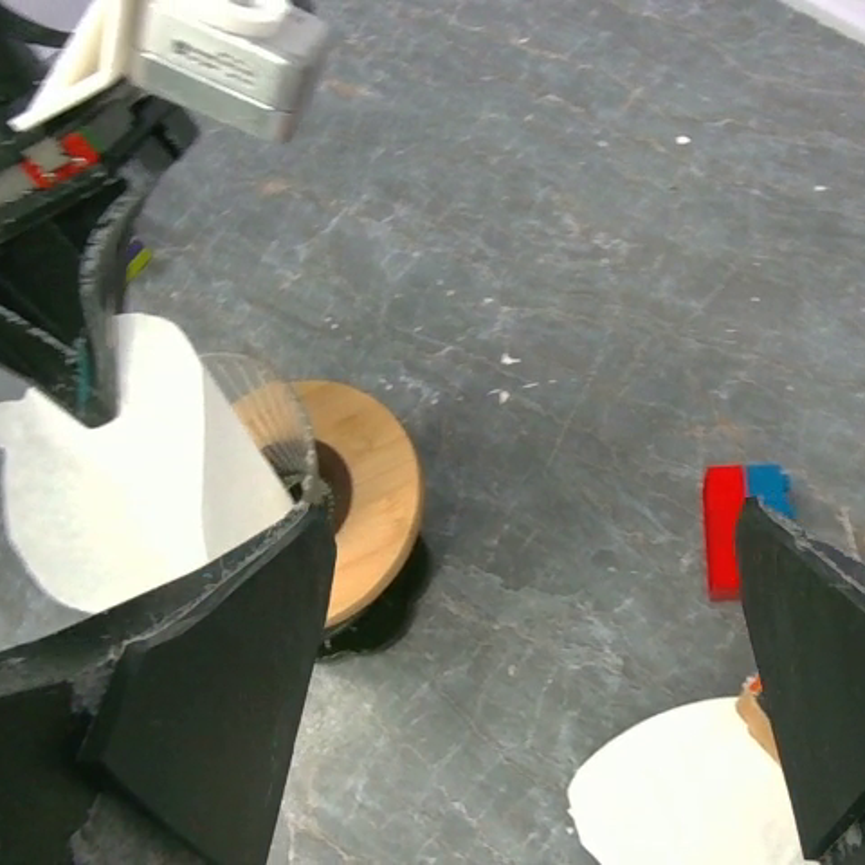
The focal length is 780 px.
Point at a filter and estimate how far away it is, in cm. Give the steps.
Location: (121, 487)
Edges: (9, 542), (228, 398)
Apparent span = sqrt((228 - 9)**2 + (542 - 398)**2) = 262 px
True span ~ 9.3 cm
Distance from the camera = focal length * true span / apparent span = 780 * 9.3 / 262 = 27.7 cm
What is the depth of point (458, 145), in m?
0.553
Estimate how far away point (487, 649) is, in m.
0.409
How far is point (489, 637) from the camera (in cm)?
41.1
